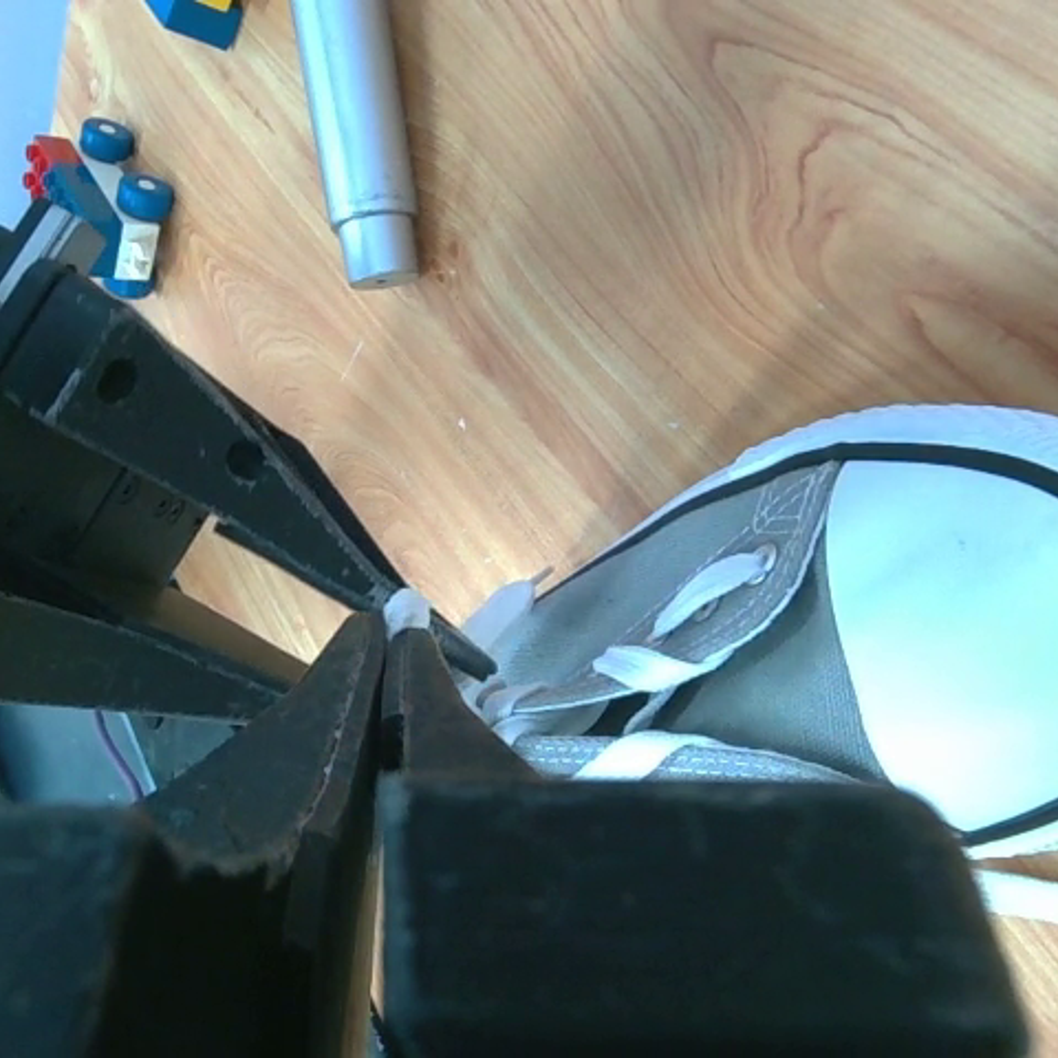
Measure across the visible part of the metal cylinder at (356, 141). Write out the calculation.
Actual size: about 3.0 cm
Edges: (317, 147), (404, 134)
Size in pixels = sqrt((404 - 317)^2 + (147 - 134)^2) = 88 px
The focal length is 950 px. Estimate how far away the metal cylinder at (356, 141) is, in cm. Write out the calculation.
Depth = focal length * actual size / size in pixels = 950 * 3.0 / 88 = 32.4 cm
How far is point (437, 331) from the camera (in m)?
0.332
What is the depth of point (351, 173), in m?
0.316
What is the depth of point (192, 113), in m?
0.467
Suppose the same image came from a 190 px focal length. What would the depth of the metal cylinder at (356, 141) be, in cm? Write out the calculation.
Depth = focal length * actual size / size in pixels = 190 * 3.0 / 88 = 6.5 cm
